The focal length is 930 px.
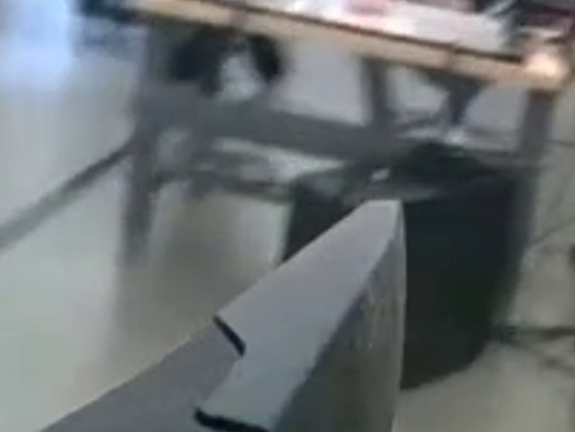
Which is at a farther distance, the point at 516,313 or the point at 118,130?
the point at 118,130

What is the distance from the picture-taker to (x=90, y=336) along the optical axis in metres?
2.640

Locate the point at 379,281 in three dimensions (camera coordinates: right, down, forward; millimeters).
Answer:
(9, 6, 89)

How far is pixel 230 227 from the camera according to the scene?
11.068ft

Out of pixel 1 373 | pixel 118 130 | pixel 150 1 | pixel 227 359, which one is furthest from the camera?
pixel 118 130

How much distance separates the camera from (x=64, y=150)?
12.632 ft

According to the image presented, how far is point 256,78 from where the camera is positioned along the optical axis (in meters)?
3.124

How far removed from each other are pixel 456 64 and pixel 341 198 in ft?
2.067

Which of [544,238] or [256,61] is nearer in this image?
[256,61]

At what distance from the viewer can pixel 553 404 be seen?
99.80 inches

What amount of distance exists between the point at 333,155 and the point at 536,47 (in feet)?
2.251

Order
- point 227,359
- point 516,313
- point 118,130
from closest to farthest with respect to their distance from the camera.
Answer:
1. point 227,359
2. point 516,313
3. point 118,130

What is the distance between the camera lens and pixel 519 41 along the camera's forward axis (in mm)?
2730

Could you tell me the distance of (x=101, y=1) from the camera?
5.372 metres

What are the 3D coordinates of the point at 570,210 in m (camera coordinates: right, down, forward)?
(1.138, -0.014, 3.660)

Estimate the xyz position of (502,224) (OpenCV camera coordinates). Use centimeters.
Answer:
(58.5, 2.7, 251.5)

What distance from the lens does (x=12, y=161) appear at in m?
3.672

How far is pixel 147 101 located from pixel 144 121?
7.0cm

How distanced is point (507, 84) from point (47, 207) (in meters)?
1.651

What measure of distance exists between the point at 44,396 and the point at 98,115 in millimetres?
2087

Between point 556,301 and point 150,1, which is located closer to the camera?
point 150,1

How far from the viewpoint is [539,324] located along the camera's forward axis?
9.567 feet

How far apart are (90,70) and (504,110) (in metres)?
2.733
